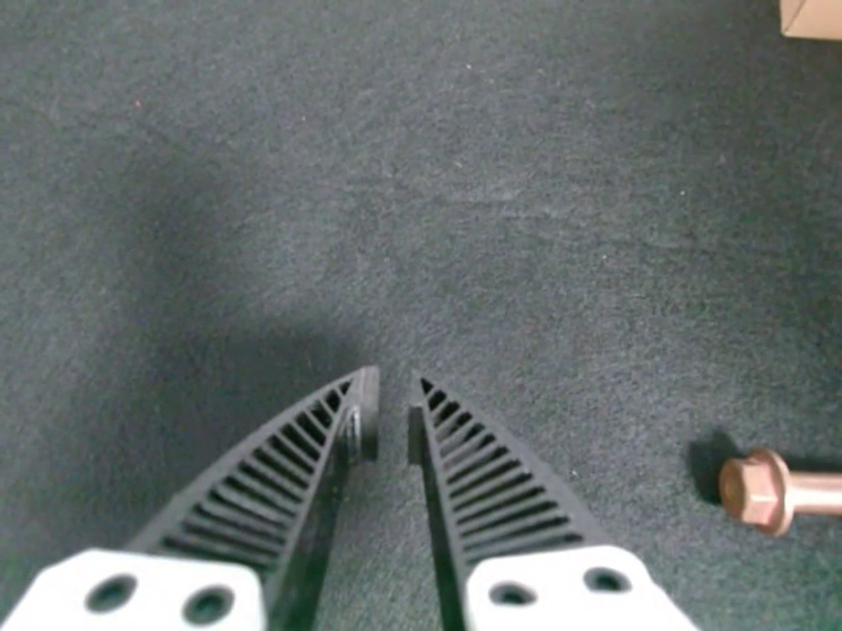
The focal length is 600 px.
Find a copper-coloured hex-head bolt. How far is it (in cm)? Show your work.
Position in the image: (757, 489)
Edges: (767, 532), (788, 468)
Size in pixels = sqrt((788 - 767)**2 + (532 - 468)**2) = 67 px
True size ~ 1.6 cm
Distance = focal length * true size / size in pixels = 600 * 1.6 / 67 = 14.3 cm
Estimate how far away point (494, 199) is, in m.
0.185
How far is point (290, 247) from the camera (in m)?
0.184
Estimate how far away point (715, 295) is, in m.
0.170
